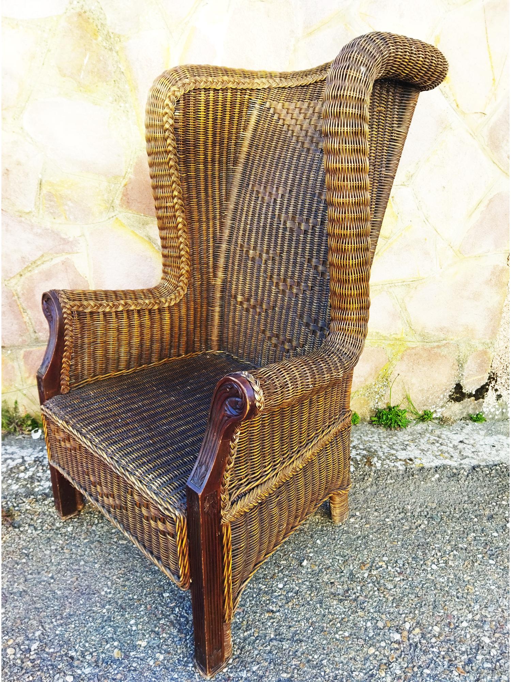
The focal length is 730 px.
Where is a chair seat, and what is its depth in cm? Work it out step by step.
Position in the image: (139, 447)
Edge pixels: (131, 539), (150, 367)
Span in pixels = √((150 − 131)² + (539 − 367)²) = 173 px
Physical span ≈ 34.2 cm
Depth = focal length × physical span ÷ span in pixels = 730 × 34.2 ÷ 173 = 144.3 cm
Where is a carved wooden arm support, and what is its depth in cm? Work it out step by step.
Position in the image: (208, 520)
Edge pixels: (202, 671), (225, 377)
Span in pixels = √((225 − 202)² + (671 − 377)²) = 295 px
Physical span ≈ 50.2 cm
Depth = focal length × physical span ÷ span in pixels = 730 × 50.2 ÷ 295 = 124.2 cm
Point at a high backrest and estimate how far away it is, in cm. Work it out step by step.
Position in the image: (281, 191)
Edge pixels: (207, 347), (363, 36)
Span in pixels = √((363 − 207)² + (347 − 36)²) = 348 px
Physical span ≈ 75.0 cm
Depth = focal length × physical span ÷ span in pixels = 730 × 75.0 ÷ 348 = 157.3 cm
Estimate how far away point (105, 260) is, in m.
1.988
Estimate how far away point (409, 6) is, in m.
1.811
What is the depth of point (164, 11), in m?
1.796
